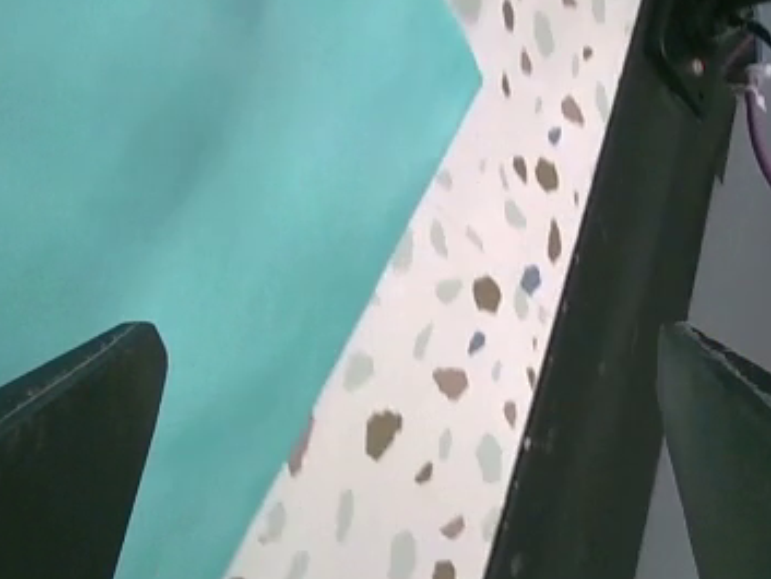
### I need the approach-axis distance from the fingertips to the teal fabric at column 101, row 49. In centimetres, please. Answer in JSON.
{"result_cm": 9.9}

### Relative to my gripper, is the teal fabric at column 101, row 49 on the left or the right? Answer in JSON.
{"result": "left"}

